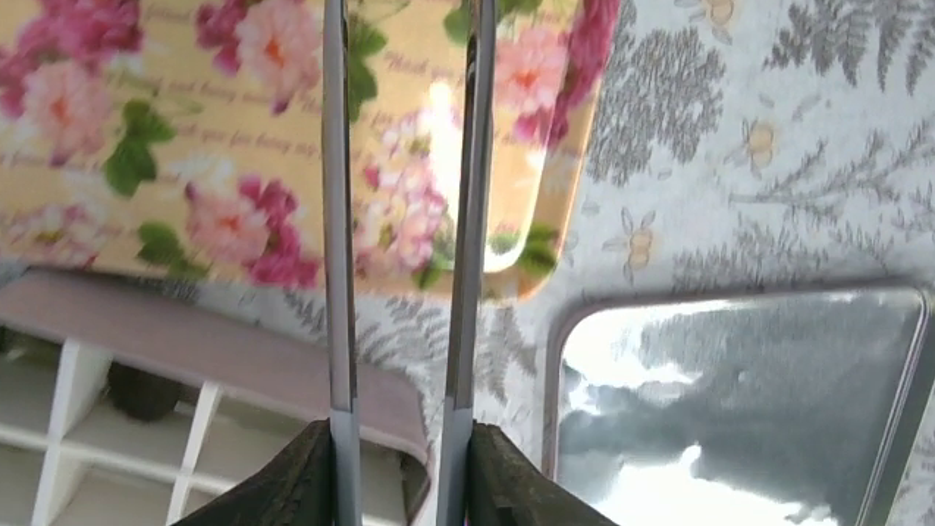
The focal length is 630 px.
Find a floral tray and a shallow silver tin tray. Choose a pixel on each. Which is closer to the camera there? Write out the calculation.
Floral tray: at (47, 131), depth ~ 23.0 cm
Shallow silver tin tray: at (734, 403), depth ~ 30.7 cm
Depths: 23.0 < 30.7
Closer: floral tray
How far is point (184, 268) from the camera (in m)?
0.25
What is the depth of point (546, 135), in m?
0.24
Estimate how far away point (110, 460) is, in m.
0.23
